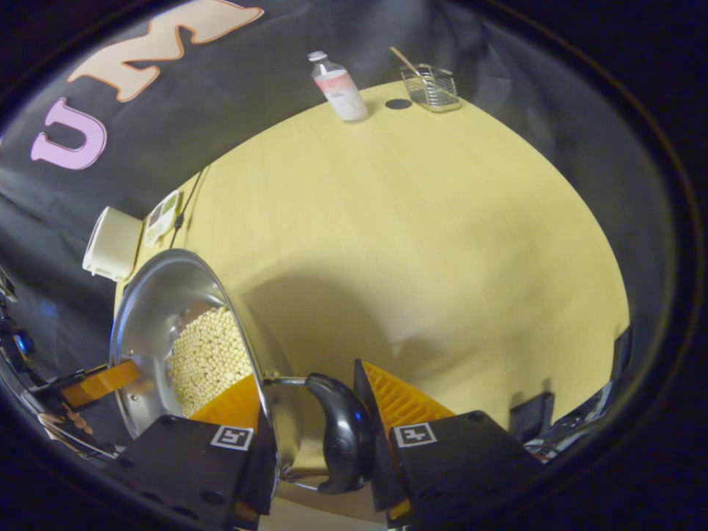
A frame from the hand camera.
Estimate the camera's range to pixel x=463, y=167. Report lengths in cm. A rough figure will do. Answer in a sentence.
Pixel x=463, y=167 has a depth from the camera of 29 centimeters.
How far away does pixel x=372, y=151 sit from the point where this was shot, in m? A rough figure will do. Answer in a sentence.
From the lens, pixel x=372, y=151 is about 0.35 meters away.
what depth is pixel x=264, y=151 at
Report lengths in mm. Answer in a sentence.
The distance from the camera to pixel x=264, y=151 is 442 millimeters.
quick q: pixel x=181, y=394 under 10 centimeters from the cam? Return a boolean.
False
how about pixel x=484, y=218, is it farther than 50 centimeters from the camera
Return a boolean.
False
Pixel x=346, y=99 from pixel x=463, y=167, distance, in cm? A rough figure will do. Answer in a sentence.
Pixel x=463, y=167 lies at a distance from pixel x=346, y=99 of about 24 centimeters.
